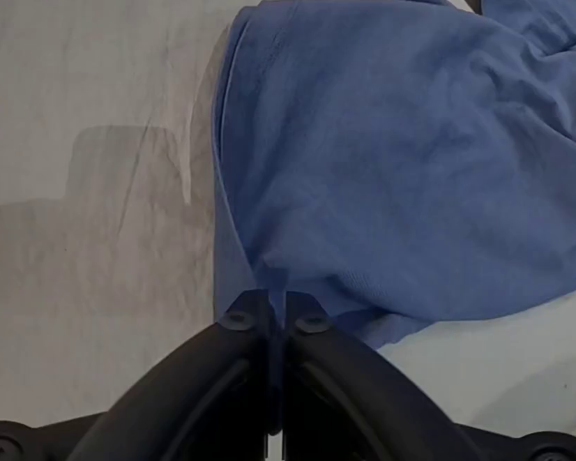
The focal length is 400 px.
(1) Distance between the surface at (464,387) and the surface at (344,119) please
Options: 0.188 metres | 0.109 metres
Solution: 0.188 metres
(2) What's the camera depth reading for the surface at (464,387)?
Options: 0.236 metres | 0.108 metres
Solution: 0.236 metres
(3) Estimate the camera's range to the surface at (210,47).
Options: 0.194 metres | 0.585 metres | 0.280 metres | 0.405 metres
Solution: 0.194 metres
(4) At what distance from the camera does the surface at (260,183) appear?
Options: 0.187 metres | 0.298 metres | 0.118 metres
Solution: 0.187 metres
